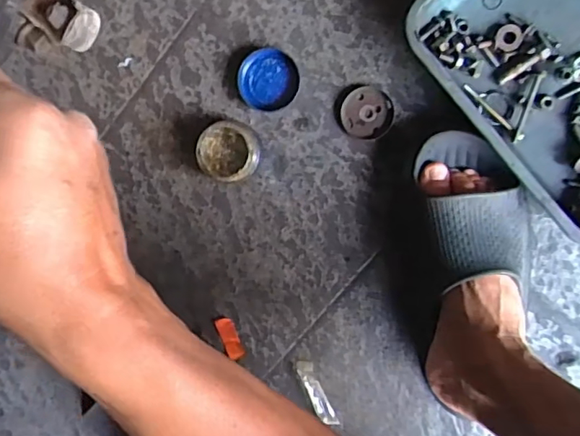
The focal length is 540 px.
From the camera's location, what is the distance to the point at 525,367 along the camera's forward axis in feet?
1.327

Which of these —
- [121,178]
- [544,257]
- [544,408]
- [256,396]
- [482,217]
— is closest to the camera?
[256,396]

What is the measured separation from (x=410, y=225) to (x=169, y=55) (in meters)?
0.296

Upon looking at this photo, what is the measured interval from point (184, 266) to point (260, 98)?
0.193m

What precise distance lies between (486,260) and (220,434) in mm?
304

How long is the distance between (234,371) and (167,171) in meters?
0.350

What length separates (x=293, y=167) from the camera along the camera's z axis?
54.5 centimetres

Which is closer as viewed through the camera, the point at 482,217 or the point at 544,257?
the point at 482,217

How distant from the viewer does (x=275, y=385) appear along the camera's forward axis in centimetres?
56.9

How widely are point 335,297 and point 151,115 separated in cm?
26.8

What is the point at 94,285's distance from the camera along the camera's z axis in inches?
8.56

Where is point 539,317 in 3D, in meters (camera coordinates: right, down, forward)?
(0.242, 0.096, 0.522)

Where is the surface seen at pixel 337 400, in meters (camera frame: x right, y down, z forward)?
(0.050, 0.190, 0.561)

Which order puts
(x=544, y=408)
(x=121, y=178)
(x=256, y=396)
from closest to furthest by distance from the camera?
(x=256, y=396)
(x=544, y=408)
(x=121, y=178)

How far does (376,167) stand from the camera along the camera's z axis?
0.528 m

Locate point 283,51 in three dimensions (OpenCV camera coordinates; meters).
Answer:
(-0.006, -0.166, 0.536)

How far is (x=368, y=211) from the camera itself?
534mm

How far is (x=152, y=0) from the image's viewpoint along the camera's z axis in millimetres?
547

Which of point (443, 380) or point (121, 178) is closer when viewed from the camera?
point (443, 380)

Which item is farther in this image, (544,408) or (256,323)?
(256,323)

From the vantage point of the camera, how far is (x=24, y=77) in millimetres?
572

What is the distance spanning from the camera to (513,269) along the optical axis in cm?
47.0

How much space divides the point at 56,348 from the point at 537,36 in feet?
1.589
